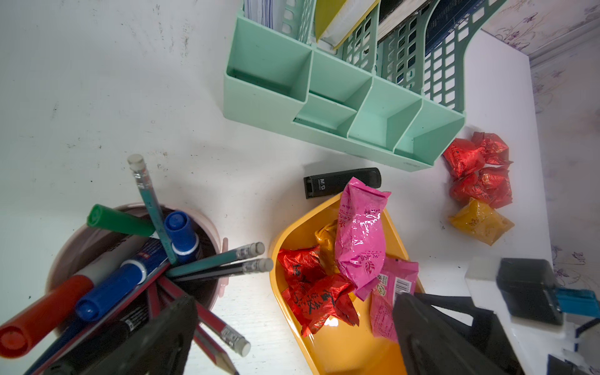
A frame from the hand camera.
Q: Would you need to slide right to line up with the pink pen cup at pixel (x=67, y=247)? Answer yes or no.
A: No.
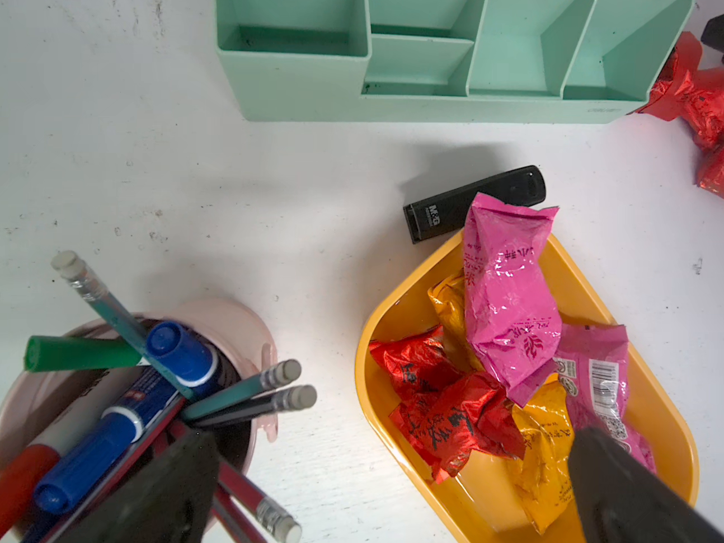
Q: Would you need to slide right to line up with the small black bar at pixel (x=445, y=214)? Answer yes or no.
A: Yes.
